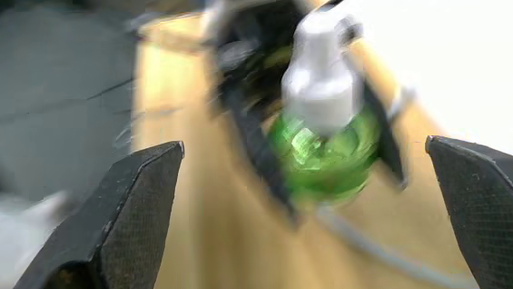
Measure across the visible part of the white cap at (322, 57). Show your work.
True size ≈ 5.1 cm
Endpoints: (322, 10), (322, 134)
Apparent size = 134 - 10 = 124 px
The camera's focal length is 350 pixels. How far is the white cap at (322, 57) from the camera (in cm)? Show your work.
Distance = focal length * true size / apparent size = 350 * 5.1 / 124 = 14.4 cm
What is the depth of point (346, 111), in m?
0.14
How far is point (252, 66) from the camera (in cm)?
18.0
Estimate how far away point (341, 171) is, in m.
0.15
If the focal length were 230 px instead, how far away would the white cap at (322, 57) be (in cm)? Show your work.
Distance = focal length * true size / apparent size = 230 * 5.1 / 124 = 9.5 cm
